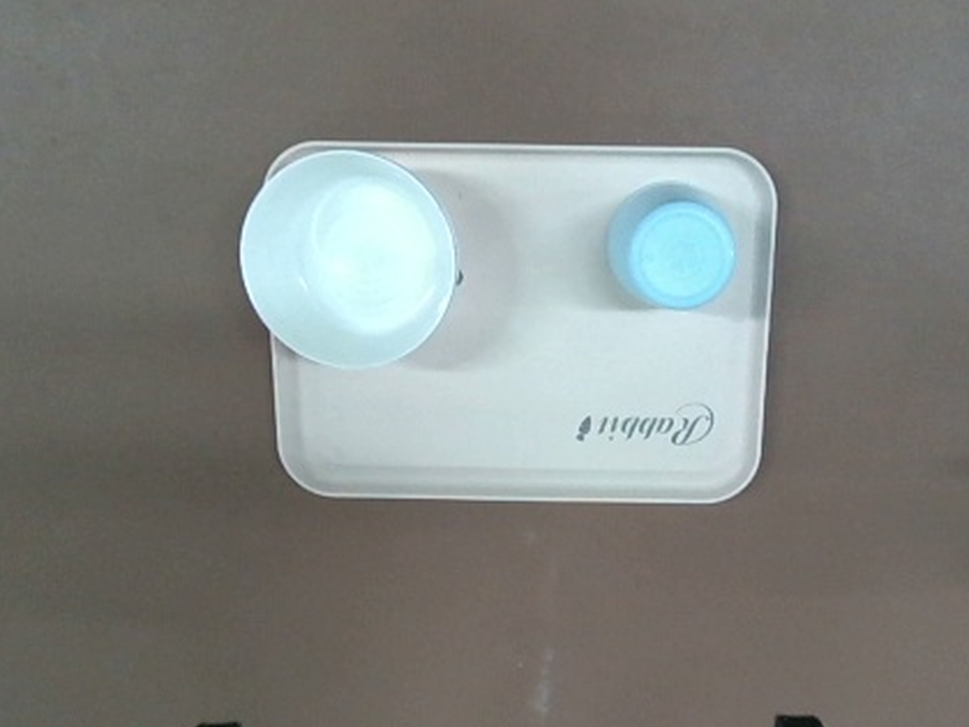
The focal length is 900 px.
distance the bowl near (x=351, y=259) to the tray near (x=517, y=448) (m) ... 0.156
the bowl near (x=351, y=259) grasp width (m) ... 0.118
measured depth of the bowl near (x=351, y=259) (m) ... 0.534
